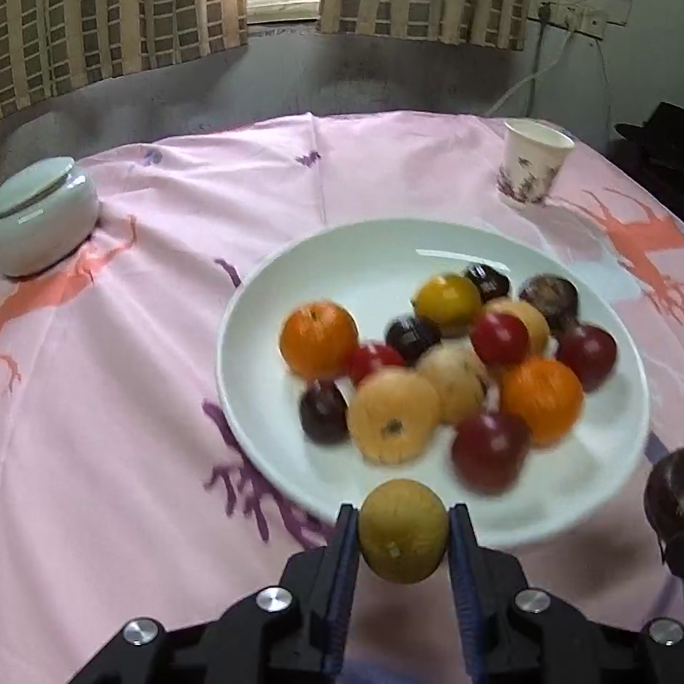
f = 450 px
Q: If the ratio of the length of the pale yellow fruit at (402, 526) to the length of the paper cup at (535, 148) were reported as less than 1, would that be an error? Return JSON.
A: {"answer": "no"}
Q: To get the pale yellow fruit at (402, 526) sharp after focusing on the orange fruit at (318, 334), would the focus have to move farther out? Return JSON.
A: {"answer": "no"}
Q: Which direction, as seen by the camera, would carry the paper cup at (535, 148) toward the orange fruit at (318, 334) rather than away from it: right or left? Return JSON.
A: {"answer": "left"}
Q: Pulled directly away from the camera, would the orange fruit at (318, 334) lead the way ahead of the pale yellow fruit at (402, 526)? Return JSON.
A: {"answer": "yes"}
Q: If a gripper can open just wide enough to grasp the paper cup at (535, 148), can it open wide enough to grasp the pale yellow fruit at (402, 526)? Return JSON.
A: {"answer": "yes"}
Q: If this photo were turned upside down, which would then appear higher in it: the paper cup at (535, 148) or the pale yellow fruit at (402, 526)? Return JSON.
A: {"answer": "the pale yellow fruit"}
